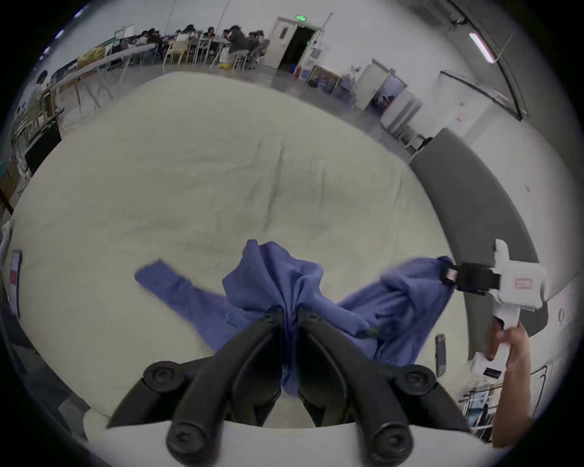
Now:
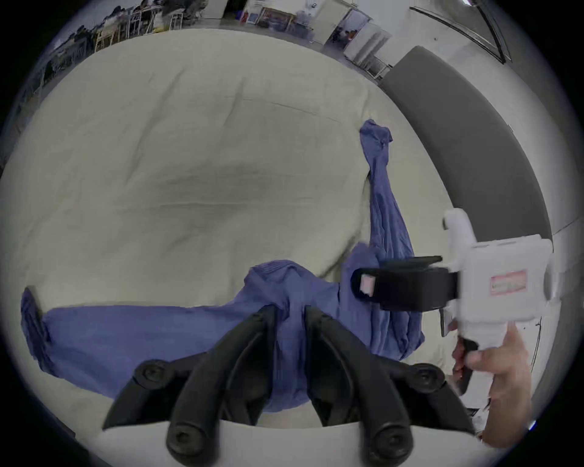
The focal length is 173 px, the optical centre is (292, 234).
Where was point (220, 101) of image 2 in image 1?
[313, 192]
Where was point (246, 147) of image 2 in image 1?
[332, 233]
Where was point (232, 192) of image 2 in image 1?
[326, 260]
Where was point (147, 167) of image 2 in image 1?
[278, 231]
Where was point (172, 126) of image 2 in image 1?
[288, 206]
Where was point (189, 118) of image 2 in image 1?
[298, 202]
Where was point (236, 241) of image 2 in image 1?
[328, 287]
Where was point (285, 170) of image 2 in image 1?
[351, 251]
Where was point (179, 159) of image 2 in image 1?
[297, 232]
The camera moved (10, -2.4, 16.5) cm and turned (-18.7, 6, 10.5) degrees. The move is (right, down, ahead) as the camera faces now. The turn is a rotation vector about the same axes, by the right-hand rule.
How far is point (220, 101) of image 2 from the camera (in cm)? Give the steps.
Same point in image 1: (313, 192)
Lens distortion: too large to triangulate
Depth by eye ≈ 21.8 cm
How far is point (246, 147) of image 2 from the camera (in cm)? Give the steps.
Same point in image 1: (332, 233)
Lens distortion: too large to triangulate
Depth by eye ≈ 21.0 cm
